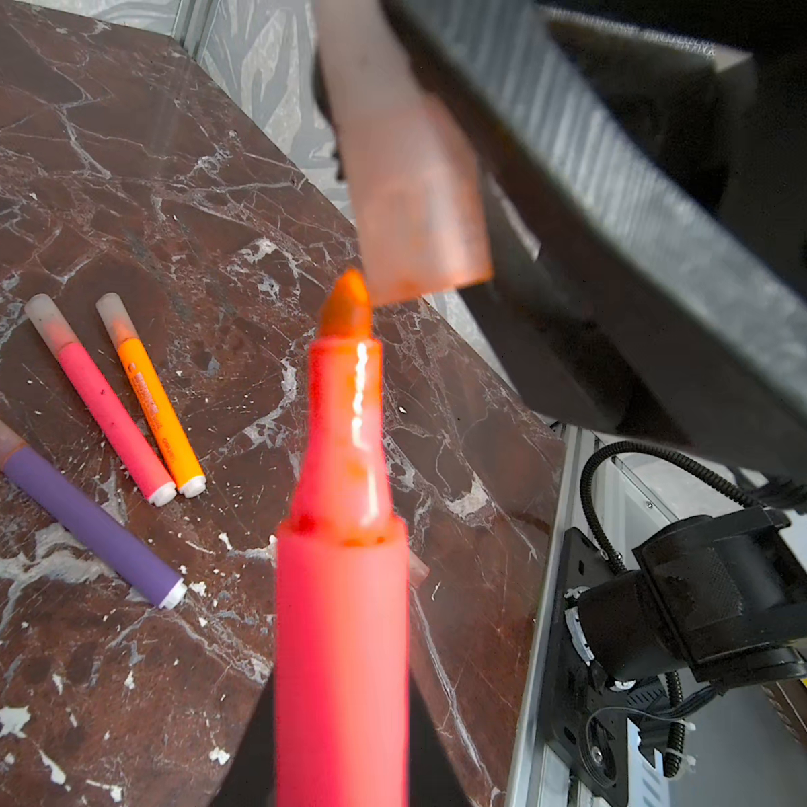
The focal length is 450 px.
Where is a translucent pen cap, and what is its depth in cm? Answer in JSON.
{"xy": [405, 182], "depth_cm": 5.2}
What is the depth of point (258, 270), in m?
0.409
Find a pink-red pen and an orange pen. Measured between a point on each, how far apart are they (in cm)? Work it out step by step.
Pink-red pen: pixel (343, 594), depth: about 4.4 cm
Orange pen: pixel (158, 412), depth: about 25.8 cm
Gap across the image: about 10.6 cm
Depth gap = 25.8 - 4.4 = 21.4 cm
Distance = sqrt(gap across the image^2 + depth gap^2) = sqrt(10.6^2 + 21.4^2) = 23.9 cm
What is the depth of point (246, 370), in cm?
33.1
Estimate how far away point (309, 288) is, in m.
0.437
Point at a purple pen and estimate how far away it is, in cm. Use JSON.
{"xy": [91, 516], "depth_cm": 20.9}
